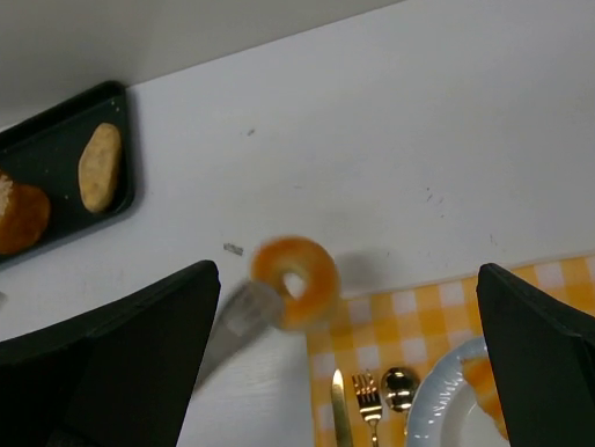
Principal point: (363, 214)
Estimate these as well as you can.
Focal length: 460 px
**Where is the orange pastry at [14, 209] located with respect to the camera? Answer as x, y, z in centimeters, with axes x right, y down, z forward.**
(-49.7, -0.8, 63.9)

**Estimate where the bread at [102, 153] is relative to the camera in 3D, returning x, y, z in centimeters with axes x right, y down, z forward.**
(-37.8, -8.8, 65.3)

